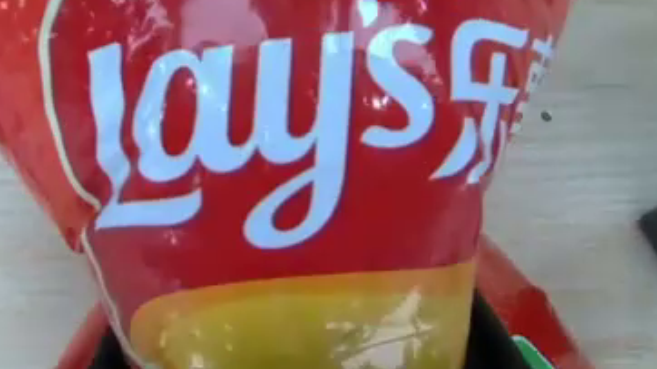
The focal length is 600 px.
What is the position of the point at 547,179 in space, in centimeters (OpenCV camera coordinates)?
(6.5, -0.1, 19.1)

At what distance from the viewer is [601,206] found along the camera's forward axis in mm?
191

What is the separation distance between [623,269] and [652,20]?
0.082 metres

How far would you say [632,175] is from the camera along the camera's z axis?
193 millimetres

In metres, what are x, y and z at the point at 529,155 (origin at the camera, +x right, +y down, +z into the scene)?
(0.060, -0.009, 0.193)

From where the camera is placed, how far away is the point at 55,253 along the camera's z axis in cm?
17.3

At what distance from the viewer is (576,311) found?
185 mm

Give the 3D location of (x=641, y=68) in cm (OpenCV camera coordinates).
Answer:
(9.7, -3.6, 20.3)

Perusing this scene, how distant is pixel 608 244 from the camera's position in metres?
0.189

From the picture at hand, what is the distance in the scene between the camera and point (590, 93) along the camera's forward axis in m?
0.200

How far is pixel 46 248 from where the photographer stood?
17.3 cm

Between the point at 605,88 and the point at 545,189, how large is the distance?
3.9 cm

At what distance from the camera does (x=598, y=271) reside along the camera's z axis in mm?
187

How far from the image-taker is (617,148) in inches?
7.67
